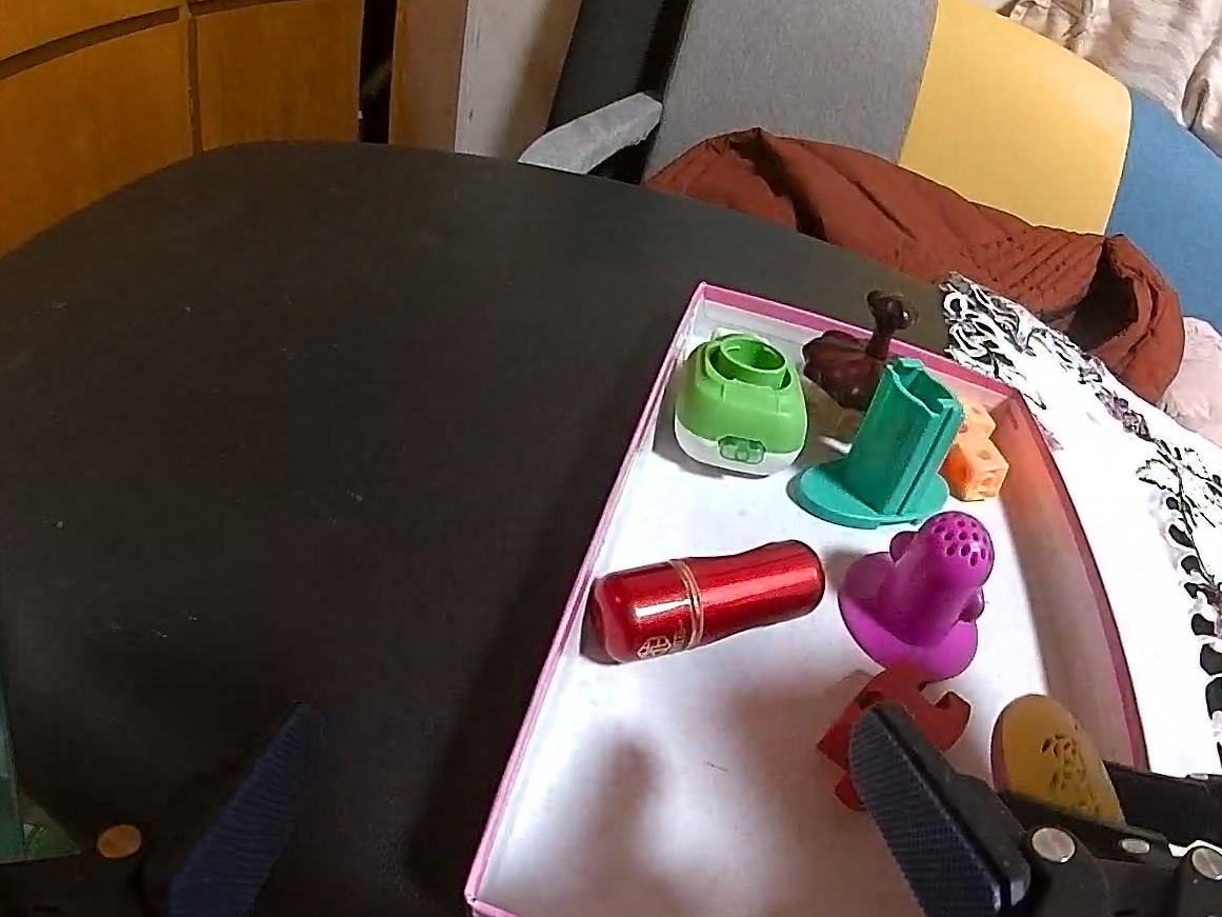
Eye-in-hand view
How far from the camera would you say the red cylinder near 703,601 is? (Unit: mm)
175 millimeters
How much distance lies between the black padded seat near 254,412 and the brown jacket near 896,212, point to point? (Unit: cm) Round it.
74 centimeters
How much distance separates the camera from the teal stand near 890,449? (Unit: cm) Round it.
22 centimeters
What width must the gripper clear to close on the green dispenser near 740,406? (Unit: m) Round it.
0.05 meters
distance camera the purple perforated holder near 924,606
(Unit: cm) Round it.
19 centimeters
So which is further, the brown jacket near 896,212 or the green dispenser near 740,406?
The brown jacket
